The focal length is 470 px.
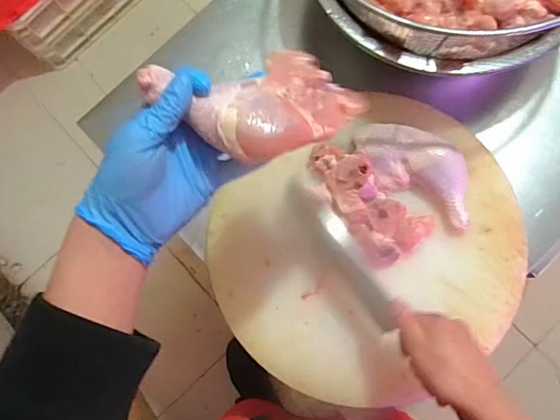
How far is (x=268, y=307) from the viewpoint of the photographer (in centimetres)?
62.1

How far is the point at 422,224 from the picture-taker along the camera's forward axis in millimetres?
616

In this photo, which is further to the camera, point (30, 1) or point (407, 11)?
point (30, 1)

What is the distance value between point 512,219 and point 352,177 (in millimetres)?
212

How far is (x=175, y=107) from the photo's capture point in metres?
0.345

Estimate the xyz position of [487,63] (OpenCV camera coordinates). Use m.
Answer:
(0.250, -0.177, 0.572)

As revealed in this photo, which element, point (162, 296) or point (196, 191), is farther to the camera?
point (162, 296)

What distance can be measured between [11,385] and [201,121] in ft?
0.716

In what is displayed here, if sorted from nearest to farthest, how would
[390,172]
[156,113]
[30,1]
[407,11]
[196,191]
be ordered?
[156,113]
[196,191]
[407,11]
[390,172]
[30,1]

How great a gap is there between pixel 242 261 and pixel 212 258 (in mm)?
39

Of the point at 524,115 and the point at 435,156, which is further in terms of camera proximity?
the point at 524,115

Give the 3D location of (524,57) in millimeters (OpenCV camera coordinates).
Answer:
(291, -182, 565)

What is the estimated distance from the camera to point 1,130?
153.2cm

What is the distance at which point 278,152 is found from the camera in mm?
361

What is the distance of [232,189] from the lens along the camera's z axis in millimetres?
630

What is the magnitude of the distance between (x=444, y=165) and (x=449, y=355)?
24.7 centimetres

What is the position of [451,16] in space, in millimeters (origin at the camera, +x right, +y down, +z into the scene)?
(207, -234, 572)

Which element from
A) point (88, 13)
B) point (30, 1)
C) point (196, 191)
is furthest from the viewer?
point (88, 13)

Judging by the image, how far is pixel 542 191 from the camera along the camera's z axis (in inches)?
26.01

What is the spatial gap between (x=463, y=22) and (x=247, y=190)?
0.336m

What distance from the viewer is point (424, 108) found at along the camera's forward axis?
0.655 metres

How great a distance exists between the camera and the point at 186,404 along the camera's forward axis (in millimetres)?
1389

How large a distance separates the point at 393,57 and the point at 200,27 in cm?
31.1
